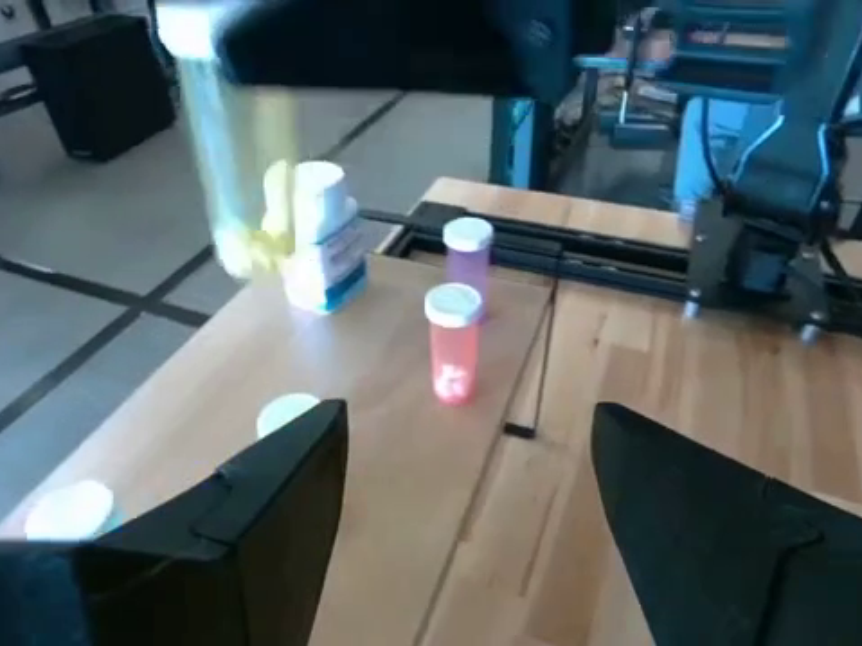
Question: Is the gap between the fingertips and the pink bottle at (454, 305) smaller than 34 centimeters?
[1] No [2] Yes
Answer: [2]

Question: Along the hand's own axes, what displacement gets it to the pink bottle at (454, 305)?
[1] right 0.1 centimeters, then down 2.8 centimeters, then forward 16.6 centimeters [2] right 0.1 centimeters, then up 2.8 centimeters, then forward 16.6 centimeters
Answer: [1]

